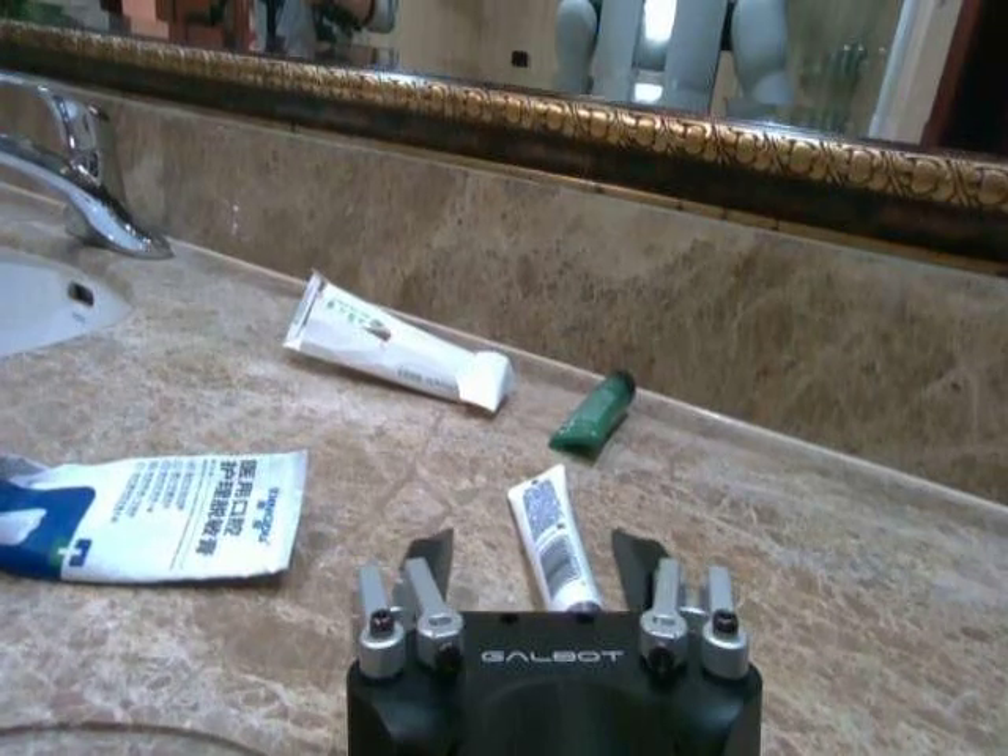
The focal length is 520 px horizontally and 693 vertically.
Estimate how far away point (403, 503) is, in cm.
27.4
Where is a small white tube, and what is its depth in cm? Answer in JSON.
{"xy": [550, 541], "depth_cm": 23.4}
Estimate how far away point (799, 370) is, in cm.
41.5
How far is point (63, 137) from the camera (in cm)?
54.5
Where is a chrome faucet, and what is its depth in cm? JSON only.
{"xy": [71, 175], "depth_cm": 54.0}
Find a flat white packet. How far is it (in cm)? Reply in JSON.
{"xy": [397, 345], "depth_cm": 39.0}
